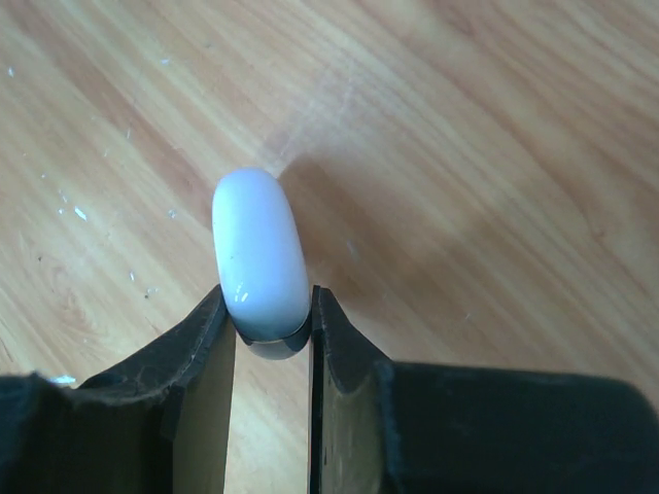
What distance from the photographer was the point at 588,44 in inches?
4.41

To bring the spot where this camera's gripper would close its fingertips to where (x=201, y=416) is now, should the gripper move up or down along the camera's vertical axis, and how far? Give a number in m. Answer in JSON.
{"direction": "down", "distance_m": 0.018}

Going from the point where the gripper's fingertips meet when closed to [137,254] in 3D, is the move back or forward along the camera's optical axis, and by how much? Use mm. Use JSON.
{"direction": "forward", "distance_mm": 36}

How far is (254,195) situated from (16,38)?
14.9 centimetres

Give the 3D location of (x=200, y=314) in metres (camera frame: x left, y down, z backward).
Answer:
(0.034, 0.018, -0.112)

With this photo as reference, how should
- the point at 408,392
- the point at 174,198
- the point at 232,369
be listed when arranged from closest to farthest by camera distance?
the point at 408,392 < the point at 232,369 < the point at 174,198

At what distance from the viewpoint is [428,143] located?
0.13 m

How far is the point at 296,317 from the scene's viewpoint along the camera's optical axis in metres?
0.11

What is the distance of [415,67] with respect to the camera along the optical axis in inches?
4.98

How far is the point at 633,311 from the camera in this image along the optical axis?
0.409 ft

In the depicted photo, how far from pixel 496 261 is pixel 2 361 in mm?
282

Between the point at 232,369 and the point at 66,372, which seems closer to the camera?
the point at 232,369

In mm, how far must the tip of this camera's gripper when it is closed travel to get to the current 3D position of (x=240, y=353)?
43

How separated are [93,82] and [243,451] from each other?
0.17m

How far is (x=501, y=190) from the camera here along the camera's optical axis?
0.419ft

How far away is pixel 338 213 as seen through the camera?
0.15 meters

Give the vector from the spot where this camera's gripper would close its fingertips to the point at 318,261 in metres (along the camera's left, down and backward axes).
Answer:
(-0.017, -0.012, -0.006)

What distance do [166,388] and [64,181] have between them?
0.16 meters

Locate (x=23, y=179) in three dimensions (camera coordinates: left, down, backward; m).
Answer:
(0.148, -0.033, -0.199)

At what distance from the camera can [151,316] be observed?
0.19 m

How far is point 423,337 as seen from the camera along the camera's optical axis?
0.485ft

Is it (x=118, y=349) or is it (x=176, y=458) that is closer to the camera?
(x=176, y=458)

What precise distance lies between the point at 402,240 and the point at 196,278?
0.09 meters

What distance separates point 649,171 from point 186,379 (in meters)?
0.12

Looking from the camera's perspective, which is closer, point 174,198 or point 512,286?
point 512,286

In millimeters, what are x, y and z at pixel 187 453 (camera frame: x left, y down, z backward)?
(25, 37, -77)

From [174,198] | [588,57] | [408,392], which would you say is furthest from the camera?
[174,198]
